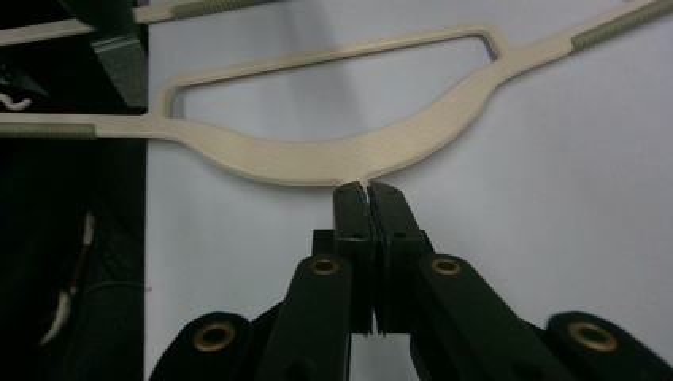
In this picture, how far from the camera is the spot at (x=276, y=273) in cm? A rough figure will do.
10 cm.
Can you measure the spot at (x=280, y=167) to the spot at (x=173, y=183) in cm? A rough figure will do.
5 cm.
Determine whether the spot at (x=173, y=183) is positioned farther from the camera than the spot at (x=280, y=167). Answer yes or no.
Yes.
Distance of the spot at (x=575, y=283) from the lens in cm? A rough figure will do.
11 cm.
What's the depth to the spot at (x=194, y=135) in cm? A rough figure will do.
14 cm.
Tell me how far into the scene the spot at (x=94, y=288) sits, measured from the camera. Report lengths in cm. A rough figure will do.
21 cm.
Estimate the distance between the camera and the spot at (x=67, y=119). Report lengths in cm. A rough figure will do.
15 cm.
